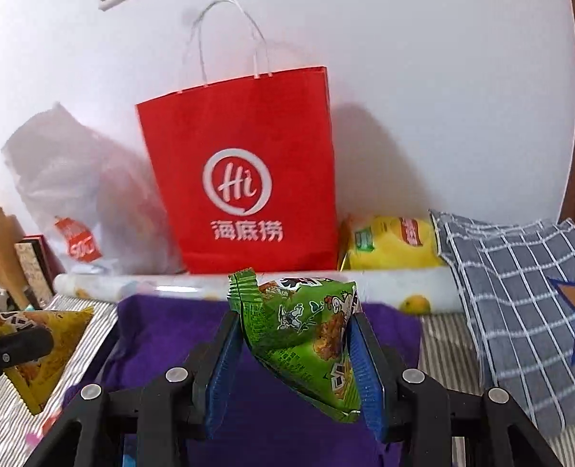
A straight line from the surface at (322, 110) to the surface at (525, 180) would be 388 mm long.
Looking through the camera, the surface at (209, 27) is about 329 mm away.
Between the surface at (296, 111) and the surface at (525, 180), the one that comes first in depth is the surface at (296, 111).
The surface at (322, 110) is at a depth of 269 mm.
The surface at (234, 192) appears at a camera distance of 344 mm.
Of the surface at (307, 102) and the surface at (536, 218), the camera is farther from the surface at (536, 218).
